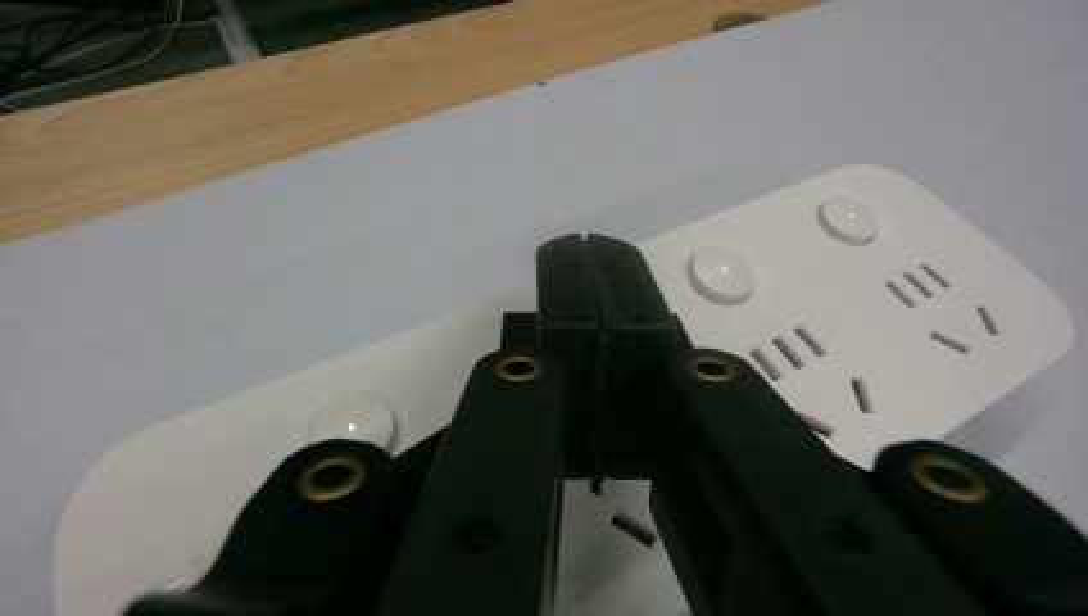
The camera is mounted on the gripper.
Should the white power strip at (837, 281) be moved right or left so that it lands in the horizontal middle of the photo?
left
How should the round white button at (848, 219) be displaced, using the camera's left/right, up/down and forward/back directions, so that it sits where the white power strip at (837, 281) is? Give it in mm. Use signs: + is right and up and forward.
[-8, -16, -10]
